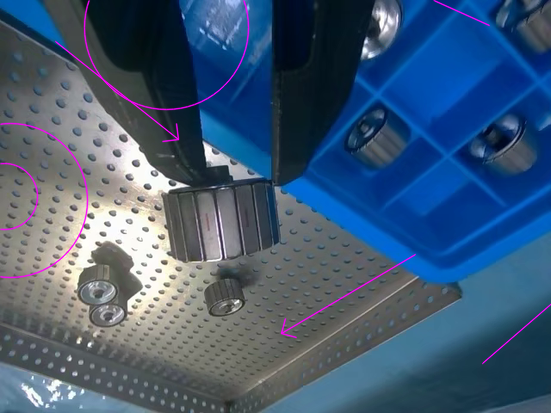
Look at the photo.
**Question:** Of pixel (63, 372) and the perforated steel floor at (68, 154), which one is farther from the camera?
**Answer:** pixel (63, 372)

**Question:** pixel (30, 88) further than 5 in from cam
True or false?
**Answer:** true

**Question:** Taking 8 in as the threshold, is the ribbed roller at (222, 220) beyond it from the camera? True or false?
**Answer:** false

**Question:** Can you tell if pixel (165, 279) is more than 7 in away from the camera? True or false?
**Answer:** true

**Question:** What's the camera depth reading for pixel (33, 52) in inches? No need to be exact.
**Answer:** 8

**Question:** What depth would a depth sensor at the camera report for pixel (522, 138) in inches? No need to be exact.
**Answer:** 7

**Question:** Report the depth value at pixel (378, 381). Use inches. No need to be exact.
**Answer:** 16

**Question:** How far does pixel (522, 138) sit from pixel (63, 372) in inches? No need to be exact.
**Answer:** 20

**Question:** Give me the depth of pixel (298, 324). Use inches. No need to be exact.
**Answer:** 14

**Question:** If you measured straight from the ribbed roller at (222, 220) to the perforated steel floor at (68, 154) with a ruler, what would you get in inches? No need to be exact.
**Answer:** 8

